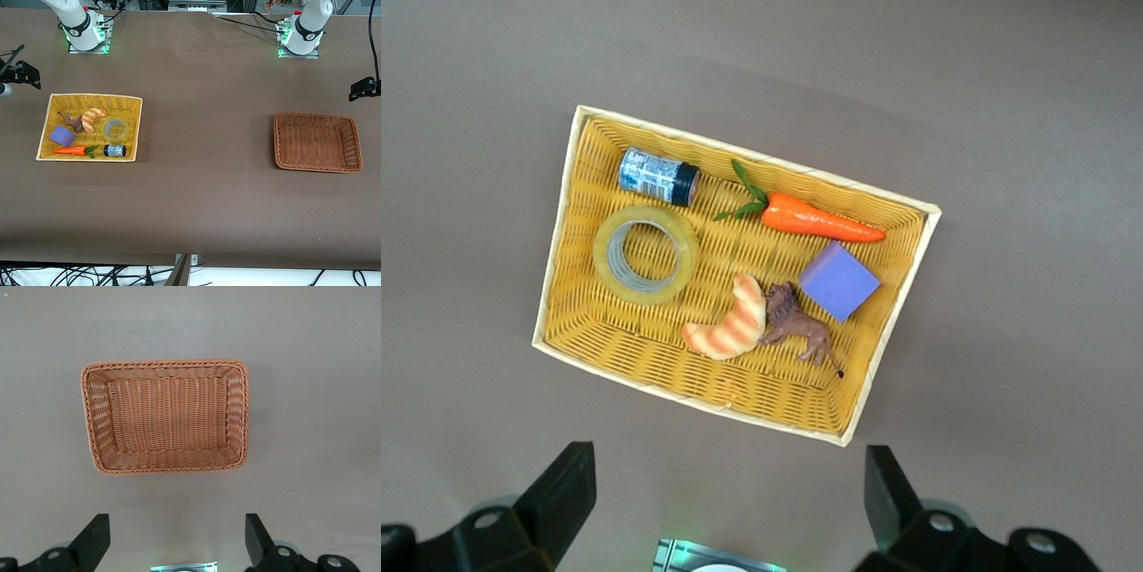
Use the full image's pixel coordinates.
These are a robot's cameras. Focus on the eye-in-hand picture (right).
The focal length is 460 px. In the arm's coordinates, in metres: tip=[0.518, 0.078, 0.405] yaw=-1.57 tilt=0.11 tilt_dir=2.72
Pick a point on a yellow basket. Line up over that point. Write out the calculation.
Yellow basket: pixel (556, 298)
Spot straight below the gripper: (767, 265)
Offset right in the picture ≈ -0.236 m
Offset up in the picture ≈ -0.028 m
Picture right, in the arm's axes = (cos(yaw), sin(yaw)) = (cos(-1.57), sin(-1.57)) = (0.001, -1.000)
Picture up, in the arm's axes = (-sin(yaw), cos(yaw)) = (1.000, 0.001)
Move = offset right × picture right + offset up × picture up = -0.236 × (0.001, -1.000) + (-0.028) × (1.000, 0.001) = (-0.028, 0.236) m
New position = tip + move = (0.518, 0.078) + (-0.028, 0.236) = (0.490, 0.314) m
Distance to move = √((-0.028)² + 0.236²) = 0.238 m
Lined up before moving (within 0.02 m)? 0.238 ≥ 0.02, so no
